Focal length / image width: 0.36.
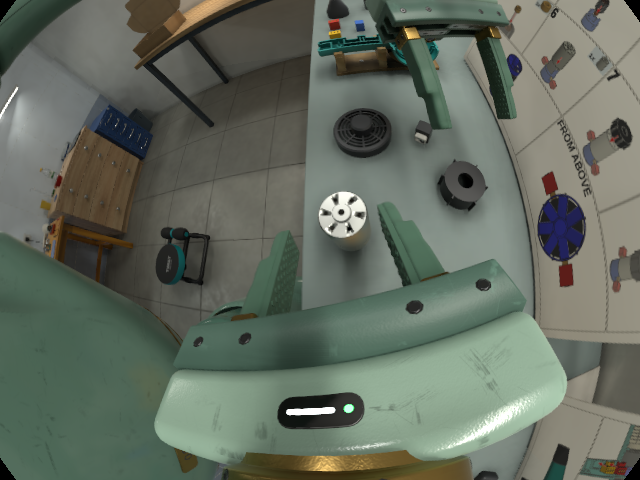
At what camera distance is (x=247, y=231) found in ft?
3.920

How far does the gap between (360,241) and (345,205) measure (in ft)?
0.138

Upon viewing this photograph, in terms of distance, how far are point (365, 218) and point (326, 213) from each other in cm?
4.3

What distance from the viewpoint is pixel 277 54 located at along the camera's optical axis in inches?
55.53

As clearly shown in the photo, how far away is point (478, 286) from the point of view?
5.2 cm

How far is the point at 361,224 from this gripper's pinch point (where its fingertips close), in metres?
0.039

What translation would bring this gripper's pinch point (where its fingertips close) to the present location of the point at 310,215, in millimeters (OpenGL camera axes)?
(-21, 21, -110)

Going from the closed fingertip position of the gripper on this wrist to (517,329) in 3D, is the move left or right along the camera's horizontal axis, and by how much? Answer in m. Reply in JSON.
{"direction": "right", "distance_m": 0.034}

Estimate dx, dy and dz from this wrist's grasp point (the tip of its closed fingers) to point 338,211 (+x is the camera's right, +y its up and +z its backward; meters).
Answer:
(0.004, 0.016, -0.036)

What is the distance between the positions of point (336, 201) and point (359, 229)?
4.1 cm

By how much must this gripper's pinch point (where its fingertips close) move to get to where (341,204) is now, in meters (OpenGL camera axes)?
(0.007, 0.022, -0.035)

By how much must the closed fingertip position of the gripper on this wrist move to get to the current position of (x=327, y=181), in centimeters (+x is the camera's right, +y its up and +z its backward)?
(-0.2, 6.2, -11.4)

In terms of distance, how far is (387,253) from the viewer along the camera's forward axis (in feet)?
0.760

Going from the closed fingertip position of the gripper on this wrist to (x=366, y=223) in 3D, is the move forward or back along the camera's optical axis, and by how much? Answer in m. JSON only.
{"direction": "forward", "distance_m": 0.035}

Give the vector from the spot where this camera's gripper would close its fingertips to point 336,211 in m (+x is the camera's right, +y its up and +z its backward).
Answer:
(0.003, 0.016, -0.035)

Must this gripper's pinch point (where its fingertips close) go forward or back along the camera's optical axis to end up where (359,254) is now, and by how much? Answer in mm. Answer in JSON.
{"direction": "forward", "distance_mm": 87}

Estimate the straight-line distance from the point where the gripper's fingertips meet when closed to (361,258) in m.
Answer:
0.095

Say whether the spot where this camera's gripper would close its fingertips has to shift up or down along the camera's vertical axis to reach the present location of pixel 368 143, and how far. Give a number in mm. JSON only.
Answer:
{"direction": "up", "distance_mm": 104}

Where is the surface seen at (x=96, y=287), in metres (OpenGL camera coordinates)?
(-0.208, -0.044, -0.143)

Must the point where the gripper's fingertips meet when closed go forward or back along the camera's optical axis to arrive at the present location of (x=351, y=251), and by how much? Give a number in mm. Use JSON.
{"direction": "forward", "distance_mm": 90}
